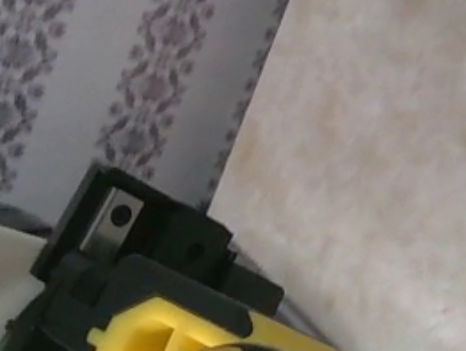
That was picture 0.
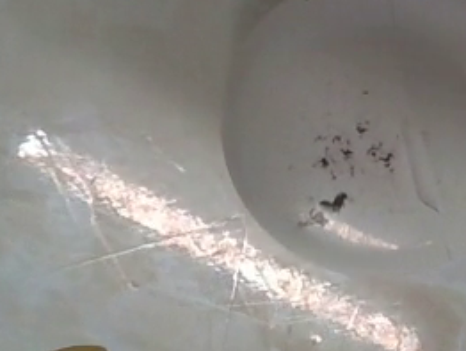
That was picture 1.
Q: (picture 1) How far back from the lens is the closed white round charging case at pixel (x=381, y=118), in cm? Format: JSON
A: {"estimate_cm": 9.9}
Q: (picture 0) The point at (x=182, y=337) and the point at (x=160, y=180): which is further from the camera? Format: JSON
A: {"estimate": "point at (x=160, y=180)"}
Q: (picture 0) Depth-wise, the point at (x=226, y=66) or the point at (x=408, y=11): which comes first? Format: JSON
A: {"estimate": "point at (x=408, y=11)"}
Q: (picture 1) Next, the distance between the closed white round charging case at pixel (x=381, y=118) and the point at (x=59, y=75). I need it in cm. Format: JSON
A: {"estimate_cm": 6.2}
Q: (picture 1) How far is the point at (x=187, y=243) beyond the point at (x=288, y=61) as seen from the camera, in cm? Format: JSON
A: {"estimate_cm": 3.8}
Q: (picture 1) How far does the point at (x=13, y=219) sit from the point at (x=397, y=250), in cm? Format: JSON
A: {"estimate_cm": 7.7}
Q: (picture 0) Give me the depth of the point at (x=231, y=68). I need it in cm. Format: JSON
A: {"estimate_cm": 74.8}
